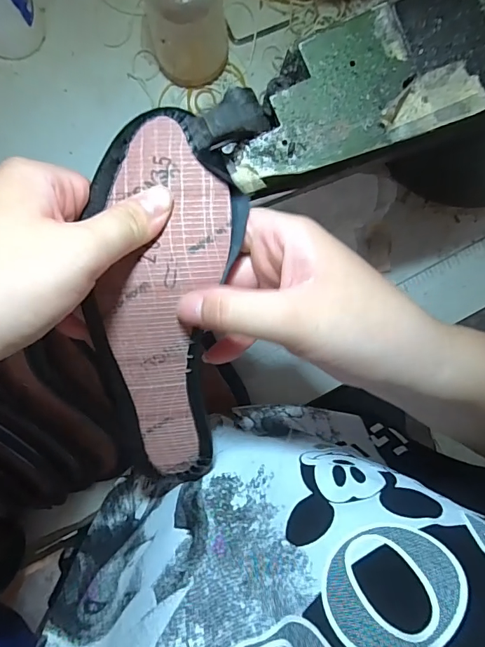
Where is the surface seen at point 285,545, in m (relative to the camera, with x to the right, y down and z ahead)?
(0.022, 0.114, 0.219)

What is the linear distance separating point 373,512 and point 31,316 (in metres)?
0.180

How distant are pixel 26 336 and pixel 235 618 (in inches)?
6.36

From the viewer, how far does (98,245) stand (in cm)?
17.1

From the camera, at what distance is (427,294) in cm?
42.8

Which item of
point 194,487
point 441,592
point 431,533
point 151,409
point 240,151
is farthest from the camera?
point 194,487

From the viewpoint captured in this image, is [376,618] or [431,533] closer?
[376,618]

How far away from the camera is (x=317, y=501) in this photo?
0.762ft

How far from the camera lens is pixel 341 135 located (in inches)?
8.87

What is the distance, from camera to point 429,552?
18.2 centimetres

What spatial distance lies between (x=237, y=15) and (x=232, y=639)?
0.460 meters

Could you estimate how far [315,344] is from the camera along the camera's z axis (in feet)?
0.611

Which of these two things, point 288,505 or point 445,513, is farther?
point 288,505

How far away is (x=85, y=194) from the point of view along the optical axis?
0.206 meters

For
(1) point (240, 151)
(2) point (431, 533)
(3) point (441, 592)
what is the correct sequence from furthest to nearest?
(1) point (240, 151)
(2) point (431, 533)
(3) point (441, 592)

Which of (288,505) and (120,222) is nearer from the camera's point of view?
(120,222)

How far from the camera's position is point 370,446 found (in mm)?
330

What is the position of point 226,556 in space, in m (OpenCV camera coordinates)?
(-0.009, 0.128, 0.235)

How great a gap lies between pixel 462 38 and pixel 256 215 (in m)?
0.144

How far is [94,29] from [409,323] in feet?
1.242

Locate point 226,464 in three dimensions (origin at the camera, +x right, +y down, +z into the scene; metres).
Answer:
(-0.011, 0.097, 0.292)

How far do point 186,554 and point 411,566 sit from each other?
0.116m

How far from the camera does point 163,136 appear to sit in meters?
0.215
